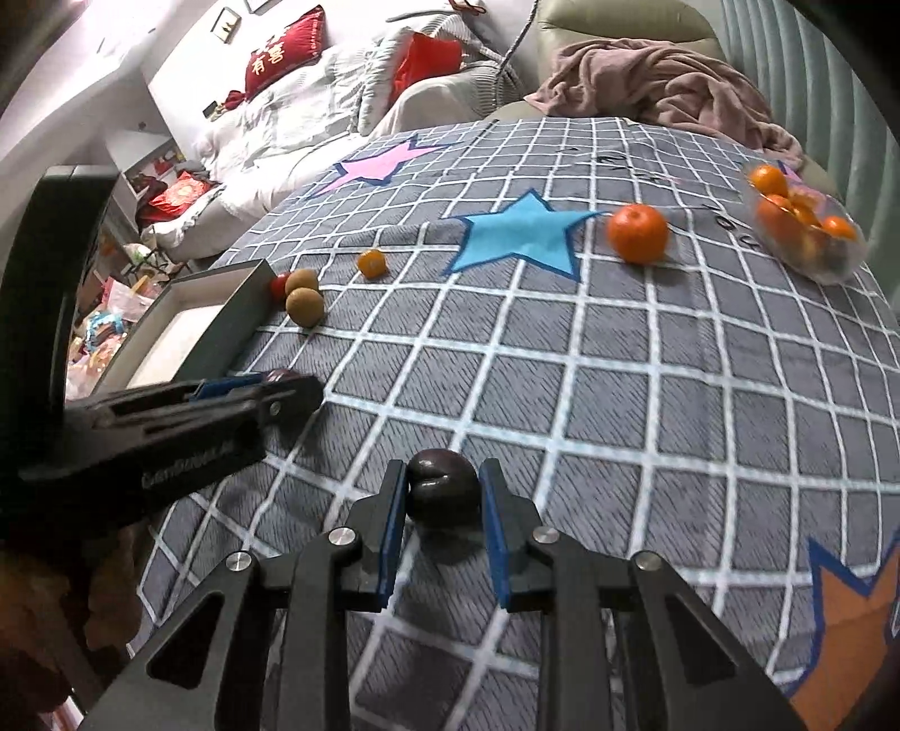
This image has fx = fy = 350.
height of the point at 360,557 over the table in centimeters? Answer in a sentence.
The point at 360,557 is 5.3 cm above the table.

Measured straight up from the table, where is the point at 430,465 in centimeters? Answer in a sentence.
Relative to the table, the height of the point at 430,465 is 2.4 cm.

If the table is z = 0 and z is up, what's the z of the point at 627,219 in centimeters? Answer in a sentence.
The point at 627,219 is 2.7 cm above the table.

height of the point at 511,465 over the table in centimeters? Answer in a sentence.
The point at 511,465 is 0.0 cm above the table.

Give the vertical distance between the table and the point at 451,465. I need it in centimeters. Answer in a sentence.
The point at 451,465 is 2.3 cm above the table.

